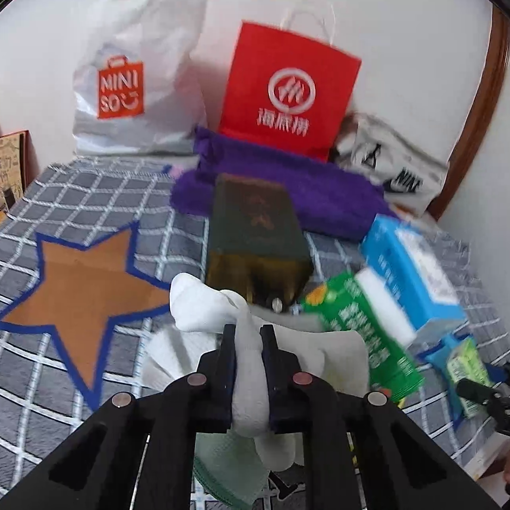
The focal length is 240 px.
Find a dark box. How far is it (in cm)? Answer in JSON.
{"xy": [258, 257], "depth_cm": 16.9}
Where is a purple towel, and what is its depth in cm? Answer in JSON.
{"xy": [337, 203], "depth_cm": 38.4}
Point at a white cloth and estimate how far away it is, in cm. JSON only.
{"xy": [201, 310], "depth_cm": 12.6}
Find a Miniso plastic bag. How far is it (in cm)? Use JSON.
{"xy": [135, 81], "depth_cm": 24.2}
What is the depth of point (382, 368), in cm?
15.7
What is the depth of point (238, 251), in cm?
16.6
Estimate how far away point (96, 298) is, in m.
0.18
